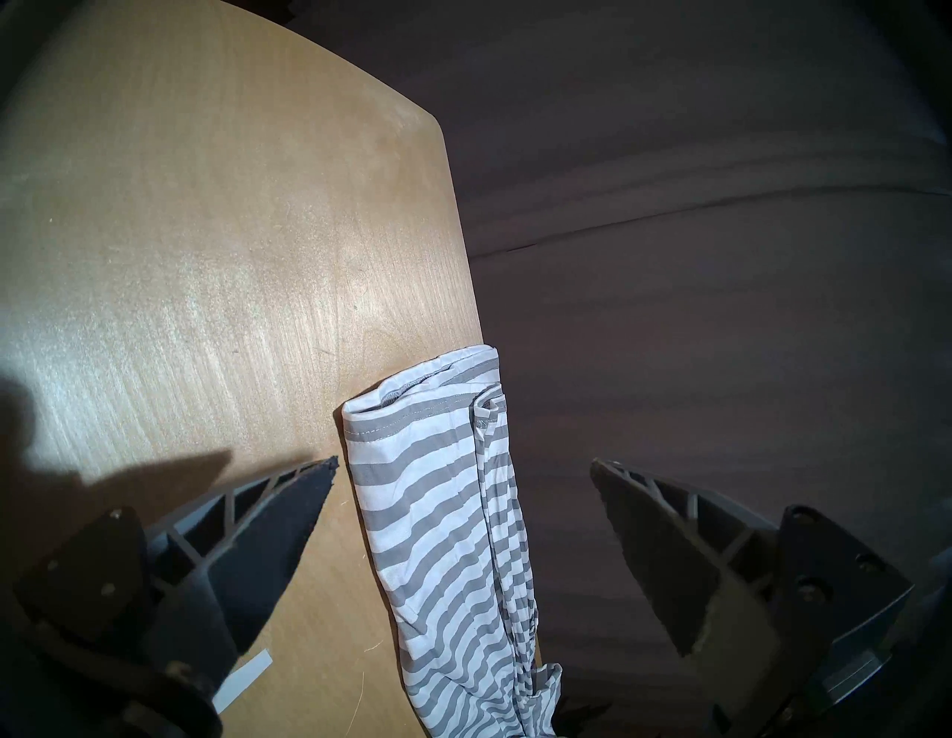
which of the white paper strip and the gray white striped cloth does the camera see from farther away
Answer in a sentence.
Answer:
When the white paper strip and the gray white striped cloth are compared by camera distance, the farther is the gray white striped cloth.
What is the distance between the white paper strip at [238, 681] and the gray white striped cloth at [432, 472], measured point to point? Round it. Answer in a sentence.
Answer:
The gray white striped cloth at [432, 472] lies at a distance from the white paper strip at [238, 681] of about 19 centimetres.
